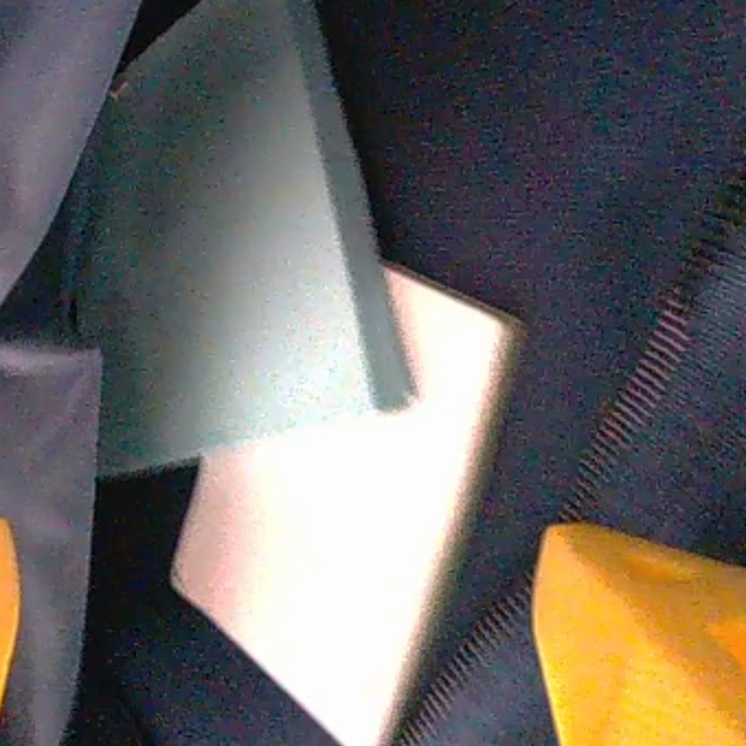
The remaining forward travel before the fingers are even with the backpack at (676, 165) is 3 centimetres.
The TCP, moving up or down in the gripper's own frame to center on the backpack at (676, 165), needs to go 3 centimetres up.
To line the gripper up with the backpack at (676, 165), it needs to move 5 centimetres to the right.
